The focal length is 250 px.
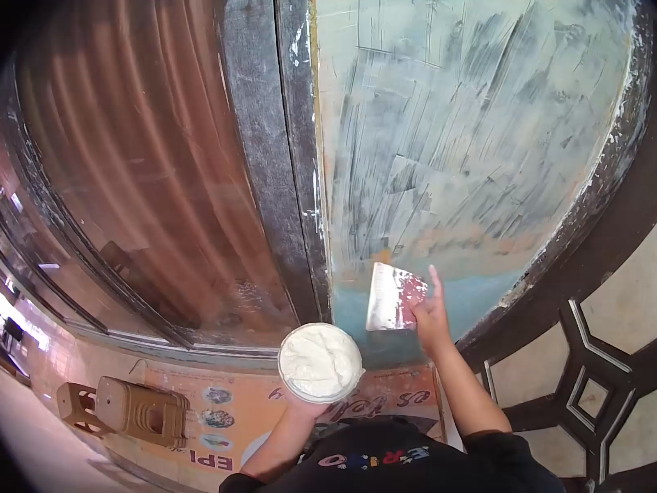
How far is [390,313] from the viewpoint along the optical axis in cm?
42.5

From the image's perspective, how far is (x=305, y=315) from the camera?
0.736 meters

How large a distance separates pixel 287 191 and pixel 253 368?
115.4 cm

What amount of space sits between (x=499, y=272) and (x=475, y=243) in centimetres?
21.1

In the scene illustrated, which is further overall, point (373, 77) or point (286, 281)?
point (286, 281)

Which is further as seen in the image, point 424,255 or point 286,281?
point 286,281

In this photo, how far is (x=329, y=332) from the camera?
45.8 centimetres

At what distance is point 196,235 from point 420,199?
0.709 meters

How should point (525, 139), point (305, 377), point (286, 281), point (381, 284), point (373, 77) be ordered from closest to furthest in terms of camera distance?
point (373, 77), point (525, 139), point (305, 377), point (381, 284), point (286, 281)

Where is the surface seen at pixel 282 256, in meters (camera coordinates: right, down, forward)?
(-0.095, 0.020, 0.514)

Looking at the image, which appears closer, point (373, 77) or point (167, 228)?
point (373, 77)

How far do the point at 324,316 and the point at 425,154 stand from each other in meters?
0.543

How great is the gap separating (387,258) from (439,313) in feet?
0.525

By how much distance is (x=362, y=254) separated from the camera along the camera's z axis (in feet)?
1.637

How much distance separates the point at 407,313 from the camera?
42.5 centimetres

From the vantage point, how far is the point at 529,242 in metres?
0.476

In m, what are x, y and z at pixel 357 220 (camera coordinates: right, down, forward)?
(0.049, -0.045, 0.431)

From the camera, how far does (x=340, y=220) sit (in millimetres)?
429

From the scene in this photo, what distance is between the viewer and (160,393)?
1052mm

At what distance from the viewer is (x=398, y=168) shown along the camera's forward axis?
1.144ft

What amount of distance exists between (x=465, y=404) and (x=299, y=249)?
43.4cm

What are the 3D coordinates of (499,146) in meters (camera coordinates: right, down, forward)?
(0.260, -0.157, 0.302)

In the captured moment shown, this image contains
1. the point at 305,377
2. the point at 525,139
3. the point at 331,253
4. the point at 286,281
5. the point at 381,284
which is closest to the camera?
the point at 525,139
